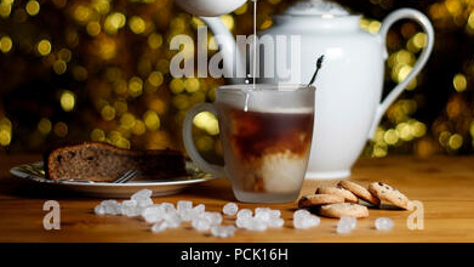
Q: Pick the farther one: the teapot lid or the glass mug.
Options: the teapot lid | the glass mug
A: the teapot lid
Q: how far away is the slice of dark bread from the camera in this shot
Options: 4.4 feet | 2.4 feet
A: 4.4 feet
Q: how far is it the glass mug near (x=260, y=138) to the white plate near (x=116, y=187)
Options: 0.8 feet | 0.2 feet | 0.5 feet | 0.1 feet
A: 0.5 feet
Q: how far is the slice of dark bread near (x=112, y=163) from the white teapot near (x=337, y=73) in real life
Options: 0.1 feet | 0.8 feet | 0.4 feet | 0.2 feet
A: 0.8 feet
Q: The white teapot: more than 3.6 feet from the lens or not?
Options: No | Yes
A: Yes
Q: How far is the spot at (x=280, y=134) to the teapot lid near (x=317, y=1)?
Options: 1.6 feet | 0.8 feet
A: 0.8 feet
